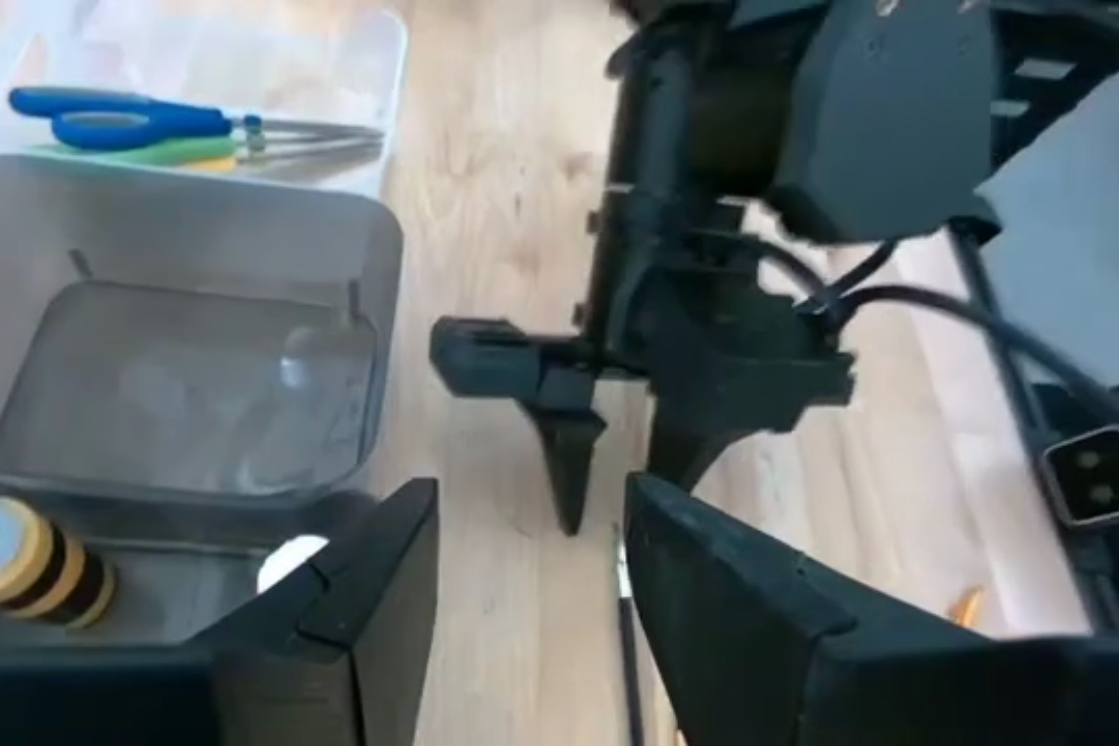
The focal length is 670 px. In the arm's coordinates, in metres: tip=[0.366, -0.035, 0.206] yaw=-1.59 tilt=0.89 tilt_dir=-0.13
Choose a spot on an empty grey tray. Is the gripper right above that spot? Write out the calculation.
Empty grey tray: at (129, 355)
Where the gripper would land: (428, 670)
Gap right in the image ≈ -0.157 m
Gap up in the image ≈ 0.145 m
Image right, in the arm's axes = (cos(yaw), sin(yaw)) = (cos(-1.59), sin(-1.59)) = (-0.019, -1.000)
Image up, in the arm's axes = (-sin(yaw), cos(yaw)) = (1.000, -0.019)
Move = gap right · image right + gap up · image up = -0.157 · (-0.019, -1.000) + 0.145 · (1.000, -0.019) = (0.148, 0.154) m
Target = tip + move = (0.366, -0.035) + (0.148, 0.154) = (0.514, 0.119) m
Length of the move = √(0.148² + 0.154²) = 0.214 m
Lined up (within 0.02 m)? 0.214 ≥ 0.02, so no
